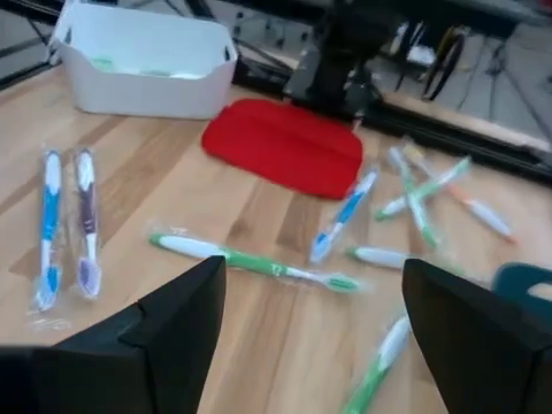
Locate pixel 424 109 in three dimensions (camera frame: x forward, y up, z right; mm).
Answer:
(651, 170, 261)

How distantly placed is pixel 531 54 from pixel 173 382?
19.197 feet

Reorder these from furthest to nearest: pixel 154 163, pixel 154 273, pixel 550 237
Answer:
pixel 550 237
pixel 154 163
pixel 154 273

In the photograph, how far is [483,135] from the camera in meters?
0.587

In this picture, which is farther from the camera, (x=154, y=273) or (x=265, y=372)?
(x=154, y=273)

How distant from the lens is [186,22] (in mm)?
507

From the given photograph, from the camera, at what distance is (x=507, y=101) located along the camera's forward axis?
3.305m

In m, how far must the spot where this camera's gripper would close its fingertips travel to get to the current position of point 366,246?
0.272

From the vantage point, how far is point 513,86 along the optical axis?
3643 mm

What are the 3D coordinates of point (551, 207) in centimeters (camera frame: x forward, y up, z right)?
(50.3, -0.1, 37.7)

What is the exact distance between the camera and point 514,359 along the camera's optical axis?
0.202ft

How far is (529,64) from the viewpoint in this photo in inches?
170.42

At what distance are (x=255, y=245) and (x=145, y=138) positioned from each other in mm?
193

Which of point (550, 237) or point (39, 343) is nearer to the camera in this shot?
point (39, 343)

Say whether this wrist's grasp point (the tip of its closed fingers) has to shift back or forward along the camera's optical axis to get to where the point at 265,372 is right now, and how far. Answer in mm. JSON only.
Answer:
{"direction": "forward", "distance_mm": 150}

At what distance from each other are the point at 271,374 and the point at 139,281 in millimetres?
123

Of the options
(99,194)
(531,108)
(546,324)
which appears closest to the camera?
(546,324)

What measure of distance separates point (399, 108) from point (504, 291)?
380mm

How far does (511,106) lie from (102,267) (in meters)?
3.779

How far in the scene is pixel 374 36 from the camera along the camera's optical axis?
1.577ft

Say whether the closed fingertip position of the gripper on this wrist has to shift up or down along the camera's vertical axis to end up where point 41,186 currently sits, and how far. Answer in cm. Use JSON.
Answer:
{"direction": "up", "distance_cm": 3.7}

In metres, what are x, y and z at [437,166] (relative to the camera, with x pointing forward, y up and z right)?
(0.518, 0.057, 0.225)

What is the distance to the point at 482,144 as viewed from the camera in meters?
0.576

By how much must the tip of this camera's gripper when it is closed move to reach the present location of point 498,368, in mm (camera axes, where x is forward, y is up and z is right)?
(-43, -10, 28)

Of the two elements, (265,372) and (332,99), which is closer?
(265,372)

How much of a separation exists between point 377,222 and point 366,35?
250 mm

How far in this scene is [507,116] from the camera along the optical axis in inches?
119.87
